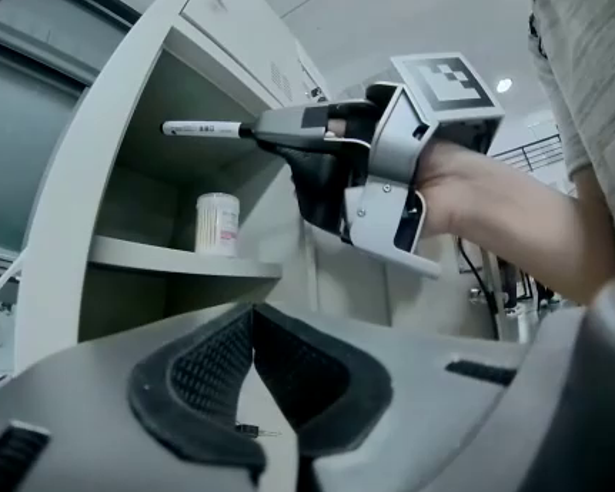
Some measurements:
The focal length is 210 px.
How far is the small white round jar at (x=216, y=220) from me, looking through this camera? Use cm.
roughly 23.2 cm

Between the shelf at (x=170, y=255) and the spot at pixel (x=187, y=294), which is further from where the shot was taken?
the spot at pixel (x=187, y=294)

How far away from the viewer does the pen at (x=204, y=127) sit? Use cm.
roughly 16.9 cm

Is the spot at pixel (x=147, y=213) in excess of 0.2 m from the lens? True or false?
true

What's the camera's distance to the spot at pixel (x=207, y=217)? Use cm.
roughly 23.0 cm

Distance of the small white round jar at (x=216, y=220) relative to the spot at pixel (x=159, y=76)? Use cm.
roughly 21.7 cm

